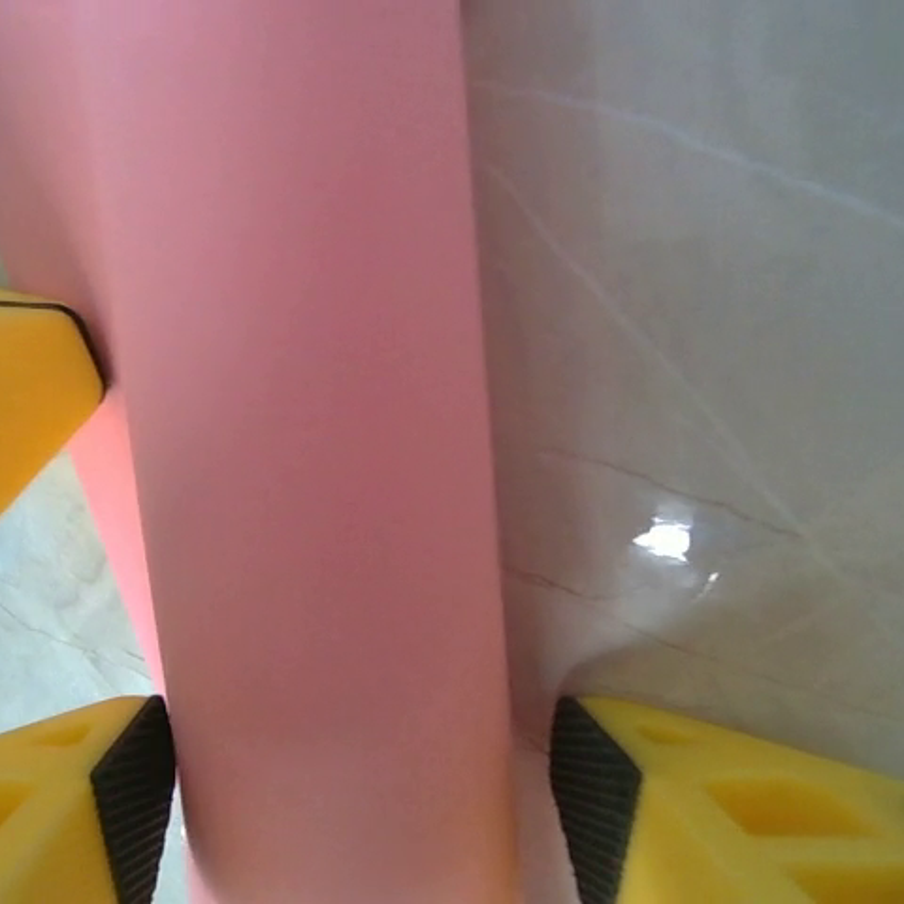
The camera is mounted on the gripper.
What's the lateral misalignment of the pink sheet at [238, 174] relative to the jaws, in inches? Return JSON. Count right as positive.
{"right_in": -0.5}
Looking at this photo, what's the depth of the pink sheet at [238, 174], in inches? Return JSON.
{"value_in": 2.7}
